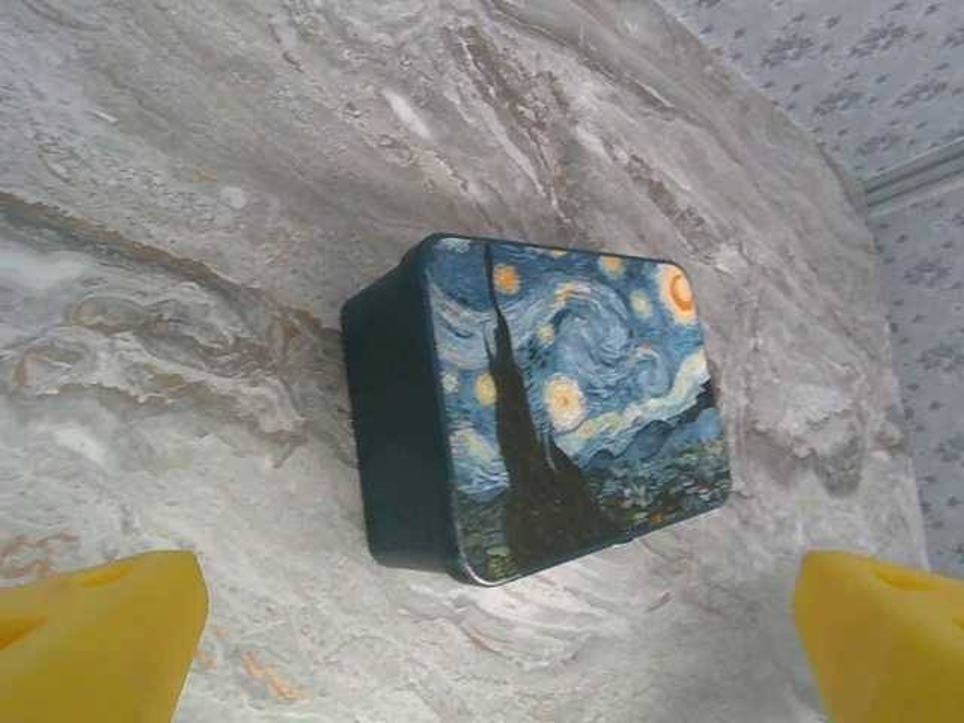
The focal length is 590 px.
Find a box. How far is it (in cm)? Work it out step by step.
Location: (533, 405)
Edges: (514, 243), (556, 564)
Span in pixels = √((556 - 514)² + (564 - 243)²) = 324 px
True span ≈ 12.7 cm
Distance from the camera = focal length × true span / span in pixels = 590 × 12.7 / 324 = 23.1 cm
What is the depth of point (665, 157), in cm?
47.9
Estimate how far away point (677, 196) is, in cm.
47.7
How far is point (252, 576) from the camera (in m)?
0.225
